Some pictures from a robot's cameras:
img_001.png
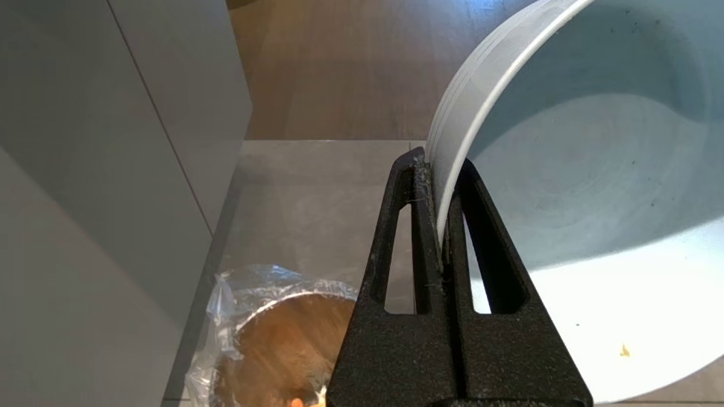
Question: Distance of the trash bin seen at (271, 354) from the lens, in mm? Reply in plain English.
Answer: I'd estimate 577 mm.

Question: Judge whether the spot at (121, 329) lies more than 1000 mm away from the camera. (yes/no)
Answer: no

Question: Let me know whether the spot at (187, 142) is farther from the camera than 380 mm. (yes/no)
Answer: yes

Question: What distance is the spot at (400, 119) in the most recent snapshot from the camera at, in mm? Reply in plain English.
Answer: The depth is 1190 mm.

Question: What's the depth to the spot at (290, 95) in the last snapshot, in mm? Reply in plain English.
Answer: Approximately 1259 mm.

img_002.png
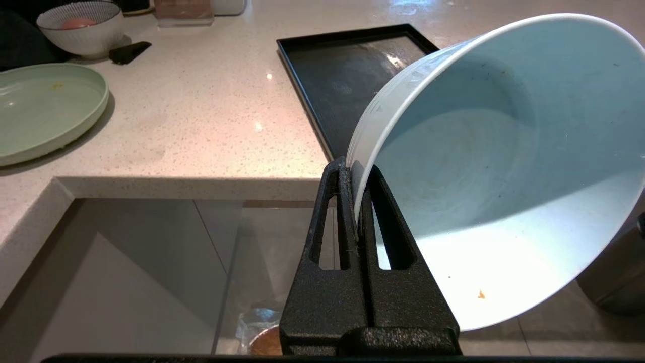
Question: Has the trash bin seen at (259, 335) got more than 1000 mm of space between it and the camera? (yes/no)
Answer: no

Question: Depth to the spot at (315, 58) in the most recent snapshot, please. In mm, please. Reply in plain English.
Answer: 522 mm.

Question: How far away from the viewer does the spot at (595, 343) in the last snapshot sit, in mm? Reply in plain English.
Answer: About 1027 mm.

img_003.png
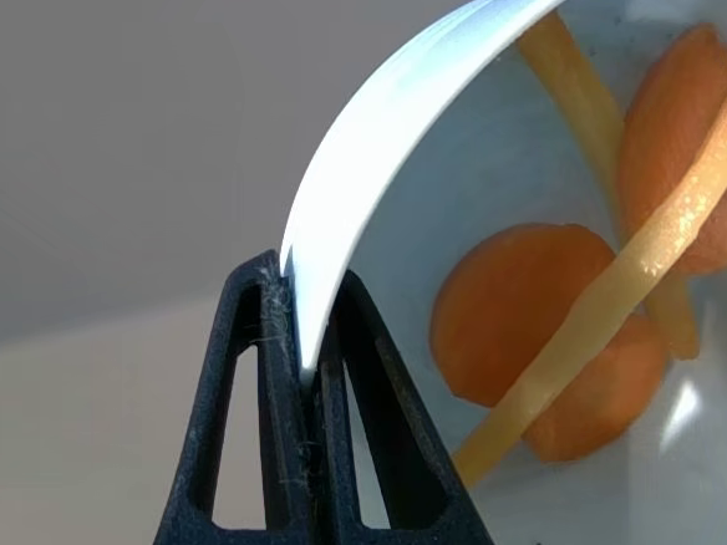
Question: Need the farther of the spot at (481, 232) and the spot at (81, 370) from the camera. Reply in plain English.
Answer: The spot at (81, 370), it's more distant.

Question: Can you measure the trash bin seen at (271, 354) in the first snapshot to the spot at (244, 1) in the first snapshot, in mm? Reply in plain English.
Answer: Close to 1360 mm.

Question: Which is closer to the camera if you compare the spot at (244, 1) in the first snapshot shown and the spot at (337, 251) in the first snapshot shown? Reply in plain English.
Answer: Going with the spot at (337, 251) in the first snapshot shown.

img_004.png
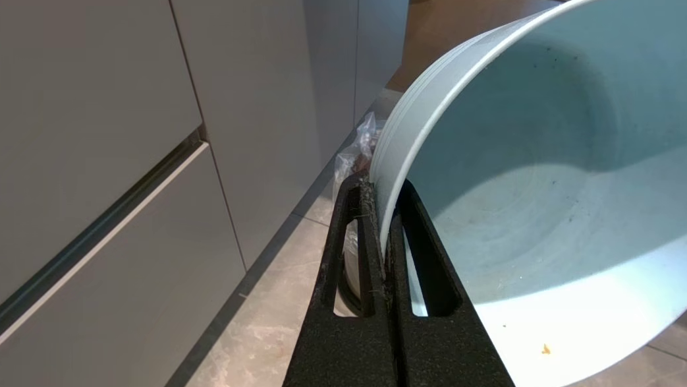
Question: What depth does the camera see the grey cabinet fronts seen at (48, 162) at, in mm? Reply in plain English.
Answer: Close to 369 mm.

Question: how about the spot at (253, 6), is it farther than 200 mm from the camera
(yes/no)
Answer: yes

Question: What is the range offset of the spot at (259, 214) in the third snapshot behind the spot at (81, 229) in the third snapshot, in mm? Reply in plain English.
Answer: Depth difference is 57 mm.

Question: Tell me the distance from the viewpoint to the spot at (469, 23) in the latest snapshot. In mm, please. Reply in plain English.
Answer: I'd estimate 1724 mm.

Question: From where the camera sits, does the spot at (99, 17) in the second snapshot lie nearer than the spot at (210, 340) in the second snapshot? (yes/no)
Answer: yes

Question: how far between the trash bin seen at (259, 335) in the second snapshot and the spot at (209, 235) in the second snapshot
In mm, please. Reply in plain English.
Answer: About 294 mm.

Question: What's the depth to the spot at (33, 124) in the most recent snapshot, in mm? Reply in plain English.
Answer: Close to 348 mm.

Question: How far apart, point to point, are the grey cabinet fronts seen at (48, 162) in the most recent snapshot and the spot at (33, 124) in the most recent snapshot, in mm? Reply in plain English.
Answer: Roughly 37 mm in a straight line.

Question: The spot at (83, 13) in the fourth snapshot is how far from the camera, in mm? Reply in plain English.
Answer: About 358 mm.

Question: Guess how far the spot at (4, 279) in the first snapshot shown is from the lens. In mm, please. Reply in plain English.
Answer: It's 405 mm away.

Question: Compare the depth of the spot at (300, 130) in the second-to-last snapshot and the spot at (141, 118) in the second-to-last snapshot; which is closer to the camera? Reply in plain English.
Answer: The nearer one is the spot at (141, 118) in the second-to-last snapshot.

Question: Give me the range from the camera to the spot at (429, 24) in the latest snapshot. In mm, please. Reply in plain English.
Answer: It's about 1709 mm away.

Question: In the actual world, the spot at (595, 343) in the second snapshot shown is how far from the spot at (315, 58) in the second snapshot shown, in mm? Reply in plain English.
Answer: My estimate is 1236 mm.

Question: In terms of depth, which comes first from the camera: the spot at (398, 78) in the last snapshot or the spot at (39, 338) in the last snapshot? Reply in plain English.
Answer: the spot at (39, 338) in the last snapshot

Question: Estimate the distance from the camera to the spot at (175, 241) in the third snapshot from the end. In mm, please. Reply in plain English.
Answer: It's 683 mm away.

